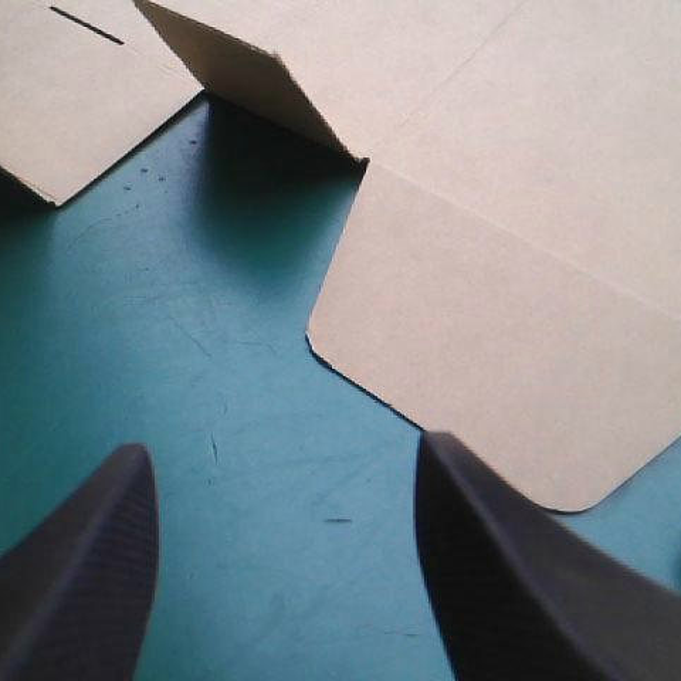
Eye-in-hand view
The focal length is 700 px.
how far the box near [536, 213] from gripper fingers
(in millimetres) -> 243 millimetres
